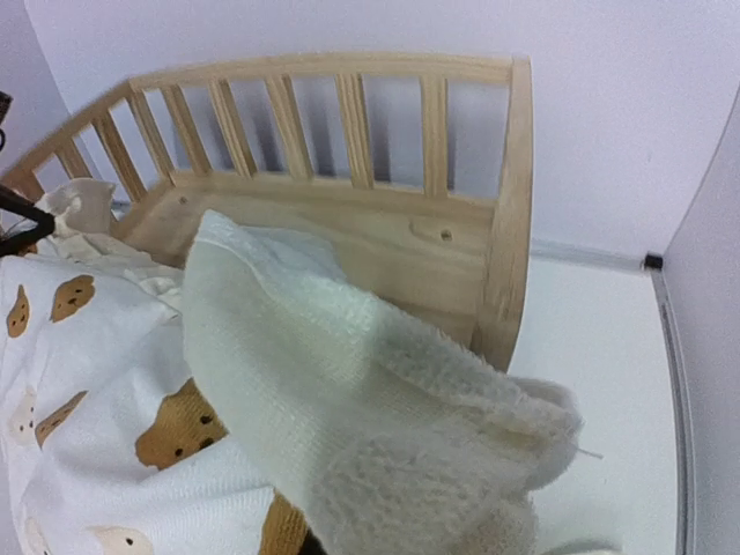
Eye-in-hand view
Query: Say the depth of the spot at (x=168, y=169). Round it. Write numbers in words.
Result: fifty-eight centimetres
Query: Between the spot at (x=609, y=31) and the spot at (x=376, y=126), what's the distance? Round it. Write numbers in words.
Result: thirty-three centimetres
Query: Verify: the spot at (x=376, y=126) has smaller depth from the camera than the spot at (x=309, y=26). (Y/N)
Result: N
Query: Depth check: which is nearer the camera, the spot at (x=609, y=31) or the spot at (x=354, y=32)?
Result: the spot at (x=609, y=31)
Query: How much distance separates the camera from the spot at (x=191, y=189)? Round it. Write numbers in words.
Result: fifty-eight centimetres
